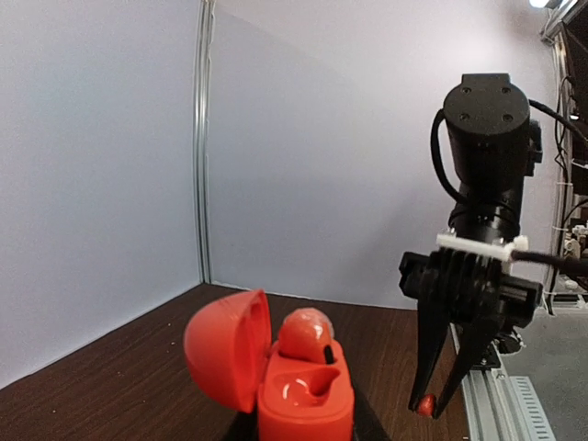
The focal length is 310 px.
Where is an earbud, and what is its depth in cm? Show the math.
Location: (305, 339)
Edge pixels: (278, 335), (333, 335)
Span in the image = 333 - 278 = 55 px
True span: about 1.4 cm
Distance = focal length * true span / span in the image = 310 * 1.4 / 55 = 7.9 cm
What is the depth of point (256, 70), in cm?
82.3
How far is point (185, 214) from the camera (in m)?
0.885
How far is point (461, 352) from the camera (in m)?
0.165
